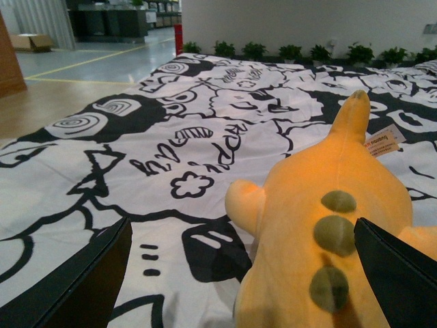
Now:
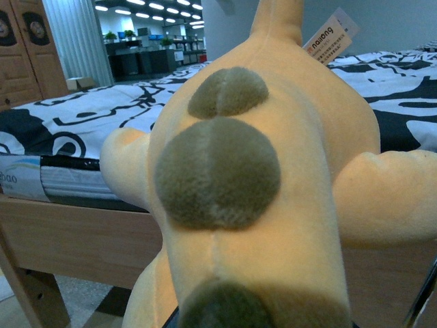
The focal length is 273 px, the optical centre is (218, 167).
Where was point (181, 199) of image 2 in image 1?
moved
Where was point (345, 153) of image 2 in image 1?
moved
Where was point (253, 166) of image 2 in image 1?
moved
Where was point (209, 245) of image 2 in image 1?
moved
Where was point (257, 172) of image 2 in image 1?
moved
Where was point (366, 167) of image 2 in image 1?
moved
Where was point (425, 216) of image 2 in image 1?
out of view
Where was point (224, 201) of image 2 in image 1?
moved
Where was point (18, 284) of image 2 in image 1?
out of view
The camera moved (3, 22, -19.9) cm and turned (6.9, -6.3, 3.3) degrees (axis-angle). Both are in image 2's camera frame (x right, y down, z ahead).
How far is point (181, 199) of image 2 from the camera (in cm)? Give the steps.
Same point in image 1: it moved, so can't triangulate
Estimated depth ≈ 6.2 cm
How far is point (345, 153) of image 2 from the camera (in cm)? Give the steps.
Same point in image 1: it moved, so can't triangulate
Estimated depth ≈ 11.5 cm
